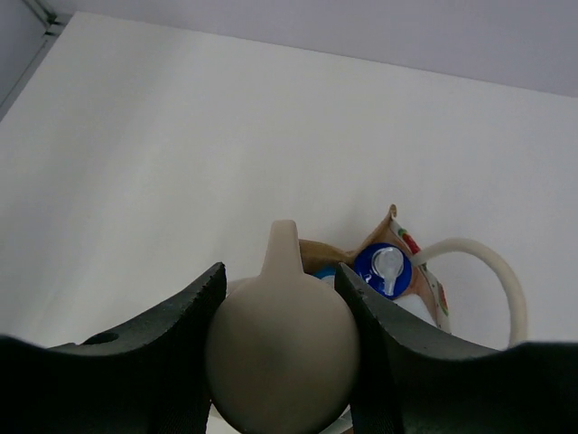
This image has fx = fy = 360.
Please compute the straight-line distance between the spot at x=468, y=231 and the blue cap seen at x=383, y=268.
The spot at x=468, y=231 and the blue cap seen at x=383, y=268 are 24.7 cm apart.
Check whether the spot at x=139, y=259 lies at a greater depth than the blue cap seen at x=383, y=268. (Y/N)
Y
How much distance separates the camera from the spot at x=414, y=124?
Along the camera's viewing axis, the spot at x=414, y=124 is 55.2 cm out.
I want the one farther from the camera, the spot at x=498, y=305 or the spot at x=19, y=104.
Depth comparison of the spot at x=498, y=305 and the spot at x=19, y=104: the farther is the spot at x=19, y=104.
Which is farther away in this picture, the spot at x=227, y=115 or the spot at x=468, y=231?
Between the spot at x=468, y=231 and the spot at x=227, y=115, the one that lies farther from the camera is the spot at x=227, y=115.
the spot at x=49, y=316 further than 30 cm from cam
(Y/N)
Y
